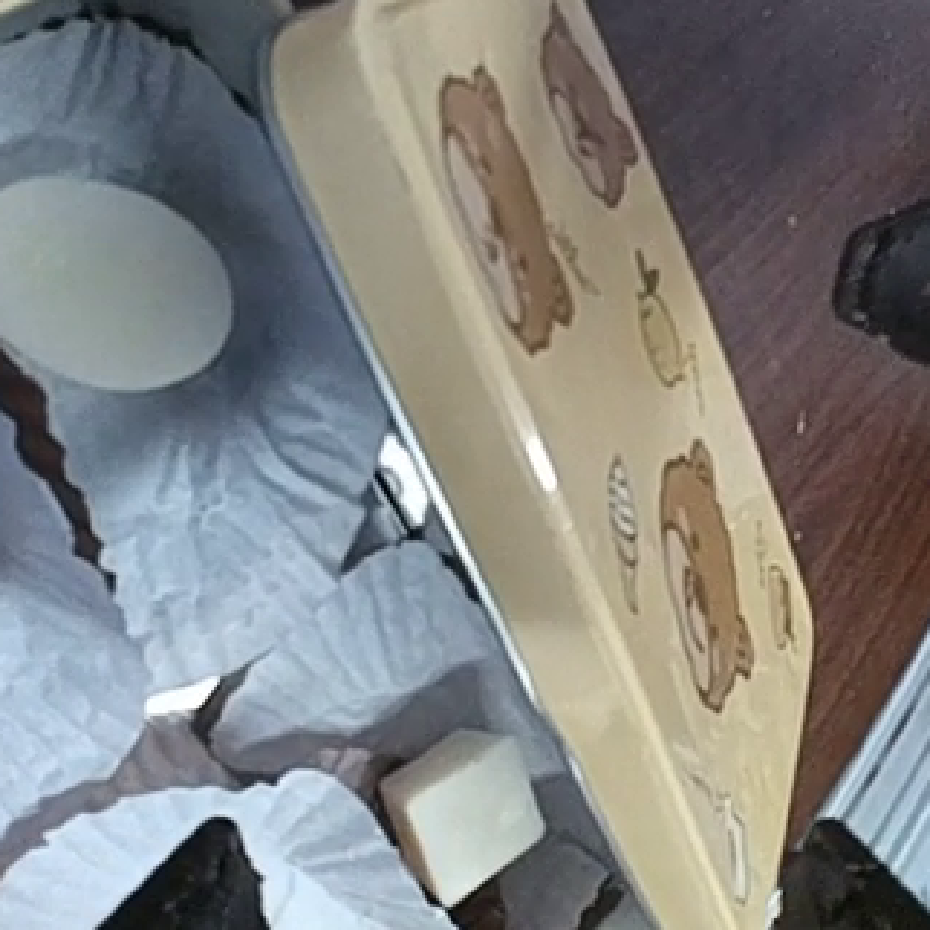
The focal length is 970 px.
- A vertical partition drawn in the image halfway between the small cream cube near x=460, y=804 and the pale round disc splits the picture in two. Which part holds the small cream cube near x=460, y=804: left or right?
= right
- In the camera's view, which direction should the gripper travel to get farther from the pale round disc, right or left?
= right
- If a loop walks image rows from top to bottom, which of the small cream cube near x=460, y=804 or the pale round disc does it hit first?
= the pale round disc
